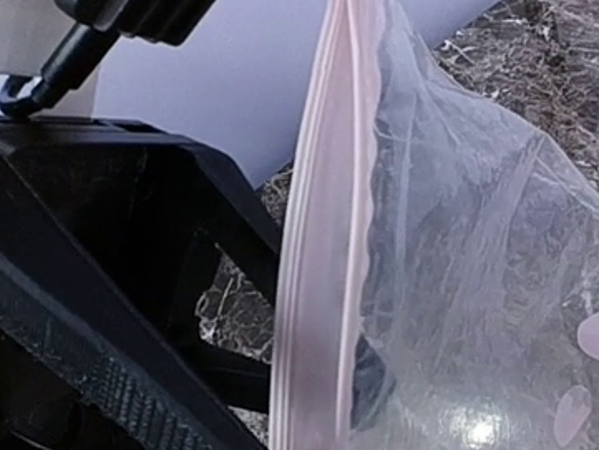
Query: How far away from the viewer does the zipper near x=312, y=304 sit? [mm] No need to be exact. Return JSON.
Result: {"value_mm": 104}
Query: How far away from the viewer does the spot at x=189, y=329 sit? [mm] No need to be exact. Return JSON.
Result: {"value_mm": 147}
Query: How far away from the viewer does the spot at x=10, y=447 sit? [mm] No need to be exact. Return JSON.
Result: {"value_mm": 90}
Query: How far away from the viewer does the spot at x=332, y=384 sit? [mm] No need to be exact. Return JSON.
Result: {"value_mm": 103}
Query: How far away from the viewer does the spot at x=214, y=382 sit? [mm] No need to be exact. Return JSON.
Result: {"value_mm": 134}
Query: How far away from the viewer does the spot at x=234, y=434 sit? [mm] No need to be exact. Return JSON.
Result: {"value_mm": 75}
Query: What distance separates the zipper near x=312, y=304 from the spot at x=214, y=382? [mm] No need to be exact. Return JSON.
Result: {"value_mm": 45}
